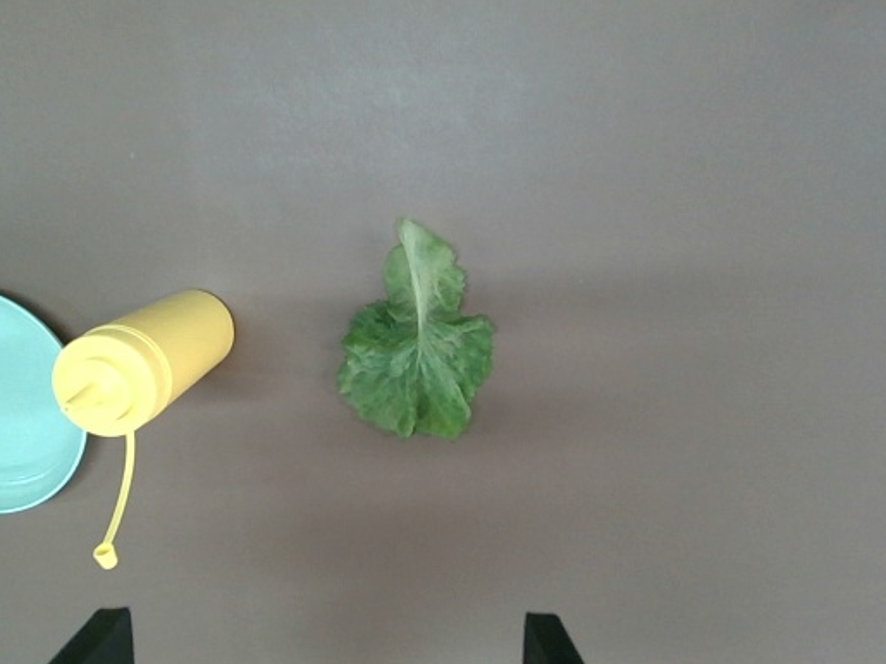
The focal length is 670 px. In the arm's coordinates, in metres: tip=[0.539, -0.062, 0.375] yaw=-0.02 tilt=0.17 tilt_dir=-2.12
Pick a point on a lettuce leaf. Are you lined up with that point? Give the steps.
Lettuce leaf: pixel (418, 356)
Going straight down, the gripper lands at: (400, 340)
Error right in the picture ≈ 0.014 m
Error up in the picture ≈ -0.013 m
Picture right, in the arm's axes = (cos(yaw), sin(yaw)) = (cos(-0.02), sin(-0.02)) = (1.000, -0.020)
Picture up, in the arm's axes = (-sin(yaw), cos(yaw)) = (0.020, 1.000)
Move = error right * picture right + error up * picture up = 0.014 * (1.000, -0.020) + (-0.013) * (0.020, 1.000) = (0.014, -0.013) m
Target = tip + move = (0.539, -0.062) + (0.014, -0.013) = (0.553, -0.075) m
Length of the move = sqrt(0.014^2 + (-0.013)^2) = 0.019 m
Lined up (within 0.02 m)? 0.019 < 0.02, so yes
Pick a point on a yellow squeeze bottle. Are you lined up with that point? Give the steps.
Yellow squeeze bottle: pixel (131, 365)
Going straight down, the gripper lands at: (400, 340)
Error right in the picture ≈ -0.146 m
Error up in the picture ≈ 0.015 m (as if seen from straight overhead; perspective puts the point's pixel below the landing spot)
Picture right, in the arm's axes = (cos(yaw), sin(yaw)) = (cos(-0.02), sin(-0.02)) = (1.000, -0.020)
Picture up, in the arm's axes = (-sin(yaw), cos(yaw)) = (0.020, 1.000)
Move = error right * picture right + error up * picture up = -0.146 * (1.000, -0.020) + 0.015 * (0.020, 1.000) = (-0.146, 0.018) m
Target = tip + move = (0.539, -0.062) + (-0.146, 0.018) = (0.393, -0.044) m
Length of the move = sqrt((-0.146)^2 + 0.018^2) = 0.147 m
Lined up (within 0.02 m)? 0.147 >= 0.02, so no
